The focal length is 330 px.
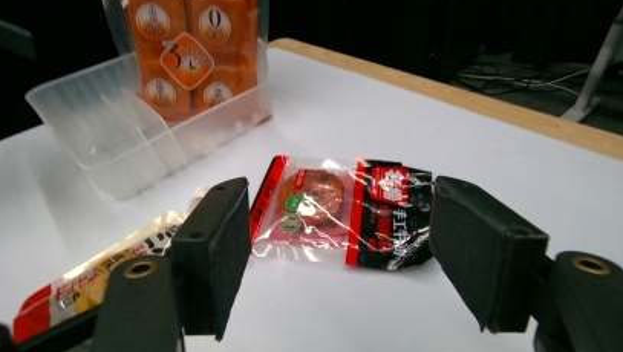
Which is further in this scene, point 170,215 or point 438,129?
point 438,129

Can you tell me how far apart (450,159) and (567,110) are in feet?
5.208

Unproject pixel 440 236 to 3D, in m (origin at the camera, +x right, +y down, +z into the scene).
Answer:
(0.036, 0.017, 0.093)

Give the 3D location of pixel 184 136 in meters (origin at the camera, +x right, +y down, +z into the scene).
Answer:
(-0.133, -0.041, 0.349)

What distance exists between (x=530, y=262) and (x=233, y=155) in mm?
340

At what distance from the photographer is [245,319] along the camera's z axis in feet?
0.756

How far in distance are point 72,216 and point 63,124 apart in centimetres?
11.7

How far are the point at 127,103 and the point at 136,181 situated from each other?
0.139 m

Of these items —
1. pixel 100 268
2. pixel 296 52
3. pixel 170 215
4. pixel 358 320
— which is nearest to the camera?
pixel 358 320

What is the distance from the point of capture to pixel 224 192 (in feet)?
0.304

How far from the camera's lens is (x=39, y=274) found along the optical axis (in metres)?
0.283

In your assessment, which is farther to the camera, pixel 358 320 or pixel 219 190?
pixel 358 320

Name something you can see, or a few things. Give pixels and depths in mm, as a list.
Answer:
- red-and-black snack packet (340, 211): 272 mm

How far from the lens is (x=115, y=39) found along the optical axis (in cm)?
37.6

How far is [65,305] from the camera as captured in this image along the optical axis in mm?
236

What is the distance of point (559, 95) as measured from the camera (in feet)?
5.272

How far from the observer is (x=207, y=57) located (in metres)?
0.380

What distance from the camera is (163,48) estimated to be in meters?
0.375
